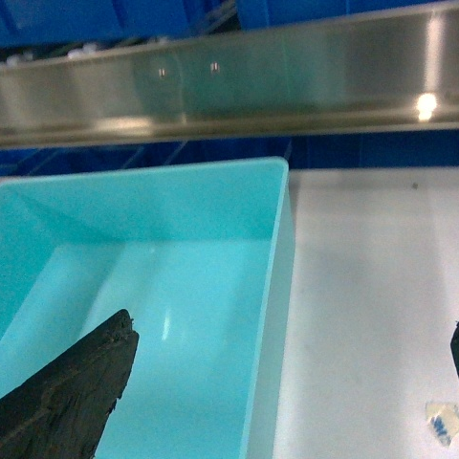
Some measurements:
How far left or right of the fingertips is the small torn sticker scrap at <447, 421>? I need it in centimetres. 12.2 cm to the right to line up with the small torn sticker scrap at <447, 421>.
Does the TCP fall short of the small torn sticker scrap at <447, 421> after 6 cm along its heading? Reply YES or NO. YES
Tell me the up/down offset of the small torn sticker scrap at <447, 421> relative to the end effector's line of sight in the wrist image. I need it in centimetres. 17.7 cm down relative to the gripper axis.
